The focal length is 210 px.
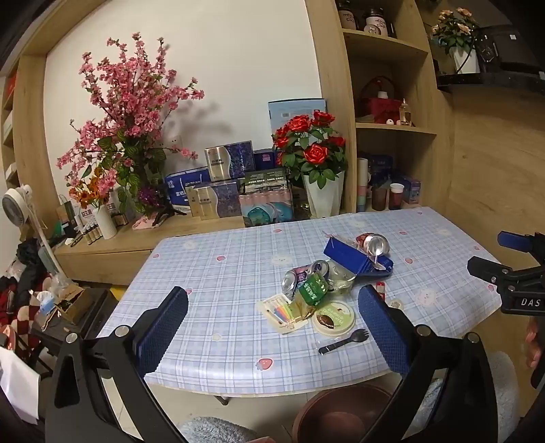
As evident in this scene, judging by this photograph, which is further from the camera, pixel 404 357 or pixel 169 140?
pixel 169 140

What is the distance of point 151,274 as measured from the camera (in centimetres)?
58.4

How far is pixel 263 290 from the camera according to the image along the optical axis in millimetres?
492

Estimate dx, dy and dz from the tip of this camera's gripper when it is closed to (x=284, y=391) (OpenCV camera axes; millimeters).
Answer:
(24, 246, 147)

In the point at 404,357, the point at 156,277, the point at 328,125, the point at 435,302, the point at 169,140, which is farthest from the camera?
the point at 169,140

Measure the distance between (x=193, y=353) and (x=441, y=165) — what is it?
1097mm

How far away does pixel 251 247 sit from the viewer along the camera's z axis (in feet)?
2.193

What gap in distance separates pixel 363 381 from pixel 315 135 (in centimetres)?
67.8

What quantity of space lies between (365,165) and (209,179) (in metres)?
0.721

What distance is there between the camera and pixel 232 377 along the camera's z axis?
296 mm

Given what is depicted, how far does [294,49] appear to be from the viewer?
0.776 metres

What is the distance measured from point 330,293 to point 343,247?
11.0 cm

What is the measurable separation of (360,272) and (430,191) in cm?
71.6

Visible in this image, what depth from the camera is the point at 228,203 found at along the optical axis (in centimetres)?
94.6

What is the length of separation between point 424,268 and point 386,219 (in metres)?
0.301

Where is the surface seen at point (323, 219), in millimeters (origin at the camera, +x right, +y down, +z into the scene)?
(200, -27, 784)

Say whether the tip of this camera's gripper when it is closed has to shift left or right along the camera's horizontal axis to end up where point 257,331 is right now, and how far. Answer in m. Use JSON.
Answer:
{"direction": "left", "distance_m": 0.027}

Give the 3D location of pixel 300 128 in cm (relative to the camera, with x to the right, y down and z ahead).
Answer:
(9.5, -31.9, 62.7)

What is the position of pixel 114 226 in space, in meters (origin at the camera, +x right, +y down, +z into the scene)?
(-0.936, -0.001, 1.002)

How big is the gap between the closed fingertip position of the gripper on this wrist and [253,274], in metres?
0.431

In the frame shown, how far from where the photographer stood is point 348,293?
1.450 feet

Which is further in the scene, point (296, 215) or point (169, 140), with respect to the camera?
point (169, 140)

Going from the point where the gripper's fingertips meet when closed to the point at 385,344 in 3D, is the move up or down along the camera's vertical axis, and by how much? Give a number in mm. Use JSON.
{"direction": "down", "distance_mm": 18}

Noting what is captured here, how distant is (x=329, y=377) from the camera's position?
11.06 inches

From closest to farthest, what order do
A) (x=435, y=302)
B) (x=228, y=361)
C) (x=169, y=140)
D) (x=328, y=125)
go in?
(x=228, y=361) < (x=435, y=302) < (x=328, y=125) < (x=169, y=140)

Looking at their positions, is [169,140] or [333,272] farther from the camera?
[169,140]

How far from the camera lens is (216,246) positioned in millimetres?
701
